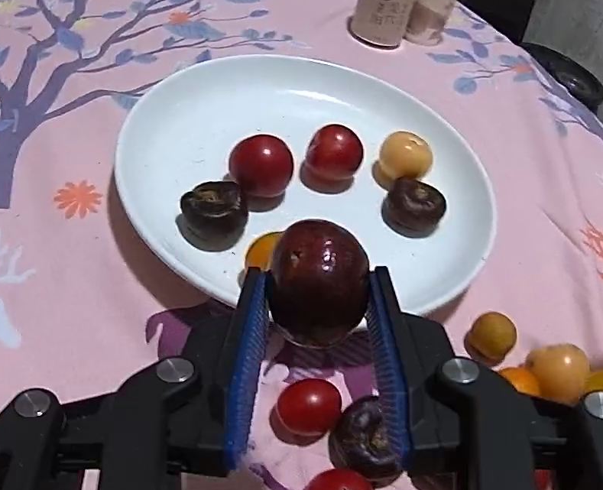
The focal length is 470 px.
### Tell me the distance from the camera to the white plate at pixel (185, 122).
Looks like 13 inches.

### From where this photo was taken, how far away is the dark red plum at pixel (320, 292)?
Maybe 4 inches.

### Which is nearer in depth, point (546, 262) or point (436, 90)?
It looks like point (546, 262) is nearer.

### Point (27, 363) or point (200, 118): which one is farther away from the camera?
Point (200, 118) is further.

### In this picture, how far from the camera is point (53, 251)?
Estimated at 10 inches.

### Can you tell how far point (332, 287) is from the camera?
The depth is 4 inches.

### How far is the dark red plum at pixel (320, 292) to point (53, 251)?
Estimated: 8 inches.

